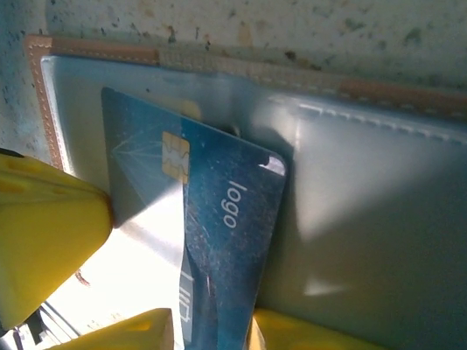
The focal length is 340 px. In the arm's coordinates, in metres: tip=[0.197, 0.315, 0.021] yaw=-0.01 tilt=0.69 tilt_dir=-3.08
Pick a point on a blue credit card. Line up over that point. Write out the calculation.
Blue credit card: at (232, 178)
Spot straight below the gripper: (216, 318)
Error right in the image ≈ 0.003 m
Error up in the image ≈ 0.043 m
Image right, in the arm's axes = (cos(yaw), sin(yaw)) = (cos(-0.01), sin(-0.01)) = (1.000, -0.010)
Image up, in the arm's axes = (-sin(yaw), cos(yaw)) = (0.010, 1.000)
Move = error right × image right + error up × image up = 0.003 × (1.000, -0.010) + 0.043 × (0.010, 1.000) = (0.003, 0.043) m
Target = tip + move = (0.197, 0.315) + (0.003, 0.043) = (0.200, 0.358) m
Distance to move = √(0.003² + 0.043²) = 0.043 m
Lined up to begin with (within 0.02 m)? 0.043 ≥ 0.02, so no
